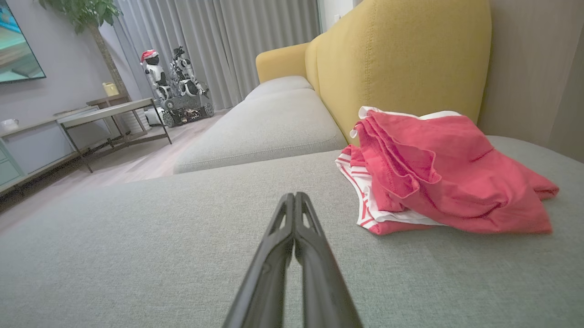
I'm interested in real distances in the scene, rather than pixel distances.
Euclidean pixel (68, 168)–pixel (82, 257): 110 inches
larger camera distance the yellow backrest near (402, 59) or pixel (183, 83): Pixel (183, 83)
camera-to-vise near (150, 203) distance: Not found
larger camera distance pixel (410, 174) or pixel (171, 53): Pixel (171, 53)
